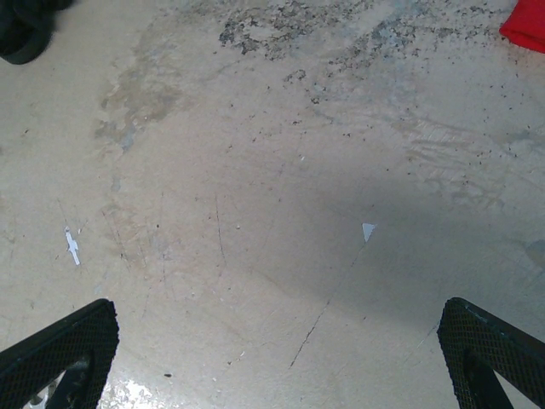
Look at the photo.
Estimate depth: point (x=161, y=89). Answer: 318 millimetres
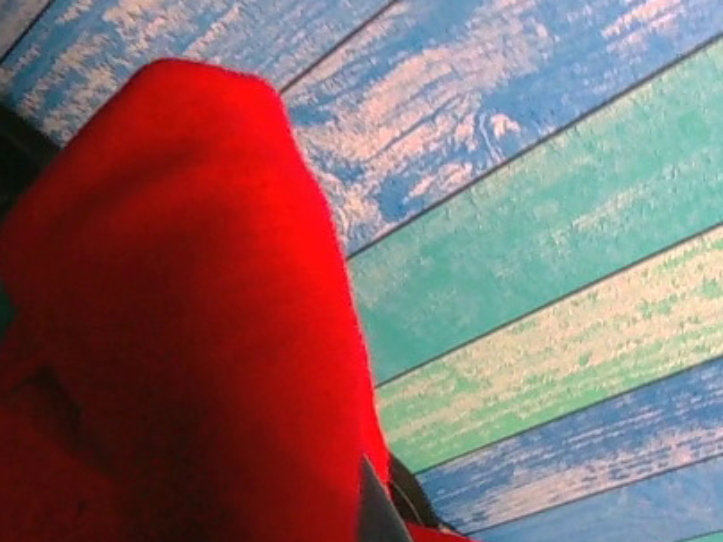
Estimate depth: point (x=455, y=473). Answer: 516 millimetres
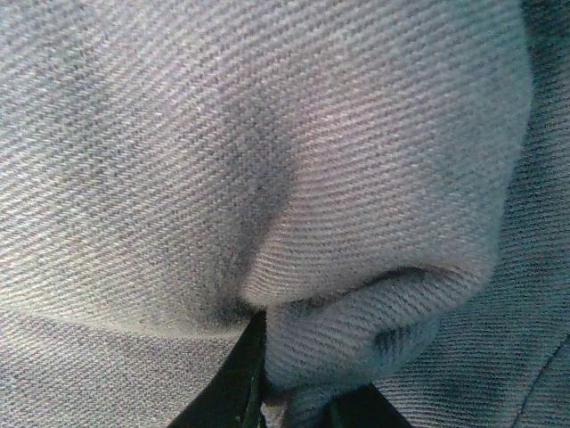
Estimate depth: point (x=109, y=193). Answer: 69 millimetres
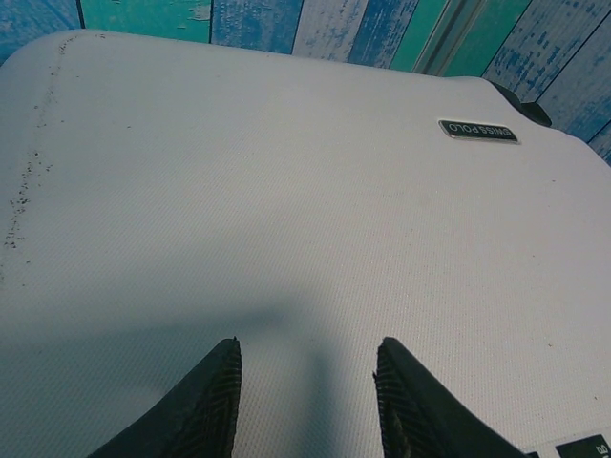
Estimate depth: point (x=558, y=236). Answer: 184 millimetres
